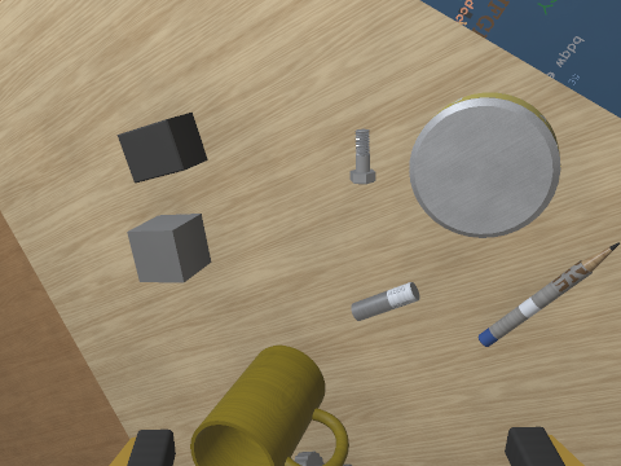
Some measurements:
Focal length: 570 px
The actual distance between the bolt seen at column 362, row 159 and the mug seen at column 268, row 414 is close to 190 mm.
The camera sees the pen seen at column 544, row 297 at a depth of 377 mm.
Between the can seen at column 485, row 165 and the mug seen at column 268, row 414, the one that comes first in depth is the can.
The estimated depth of the battery seen at column 386, row 302 from the camera is 413 mm.
Along the camera's viewing axis, the block seen at column 163, row 148 is 409 mm out.
In this image, the depth of the spot at column 7, row 22 is roughly 466 mm.
The distance separating the pen seen at column 544, row 297 and the can seen at column 485, row 165 is roughly 103 mm.
A string stretched from the spot at column 524, row 350 to the block seen at column 163, row 148 would measure 293 mm.
